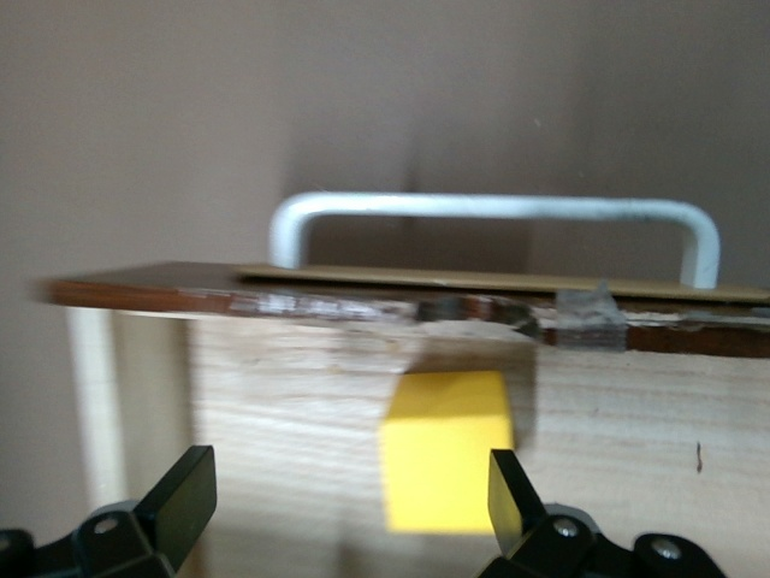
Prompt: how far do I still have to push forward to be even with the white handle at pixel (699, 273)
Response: 0.9cm.

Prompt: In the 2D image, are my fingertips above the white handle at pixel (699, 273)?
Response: No.

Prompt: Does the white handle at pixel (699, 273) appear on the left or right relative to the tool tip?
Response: Right.

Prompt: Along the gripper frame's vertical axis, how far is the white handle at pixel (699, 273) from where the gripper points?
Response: Up: 6.5cm.

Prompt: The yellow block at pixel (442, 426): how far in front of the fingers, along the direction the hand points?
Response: 1.7cm.

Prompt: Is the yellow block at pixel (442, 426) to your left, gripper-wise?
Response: No.

